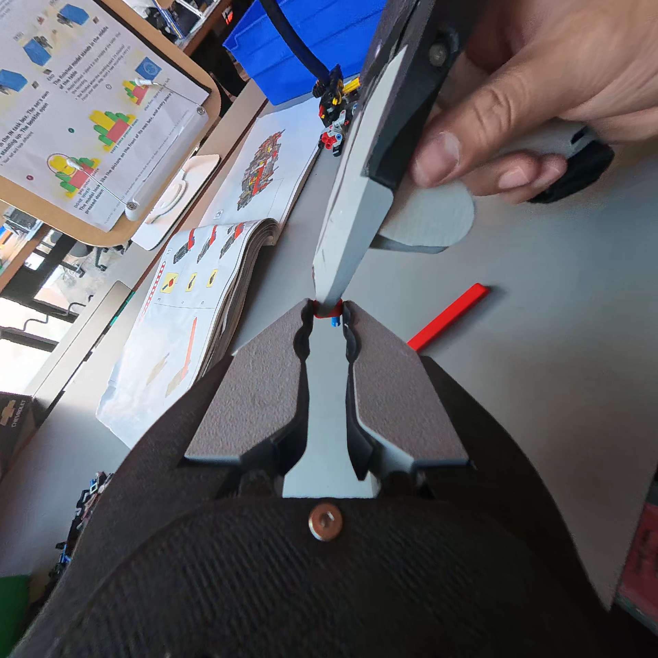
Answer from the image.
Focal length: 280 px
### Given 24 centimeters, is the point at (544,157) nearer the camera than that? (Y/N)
Y

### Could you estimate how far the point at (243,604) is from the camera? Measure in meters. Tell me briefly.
The range from the camera to the point at (243,604) is 0.041 meters.

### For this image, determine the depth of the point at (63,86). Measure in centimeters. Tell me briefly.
Relative to the camera, the point at (63,86) sits at a depth of 37.8 centimeters.

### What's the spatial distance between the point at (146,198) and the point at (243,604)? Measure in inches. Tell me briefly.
The point at (146,198) and the point at (243,604) are 19.8 inches apart.

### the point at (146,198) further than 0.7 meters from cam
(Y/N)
N

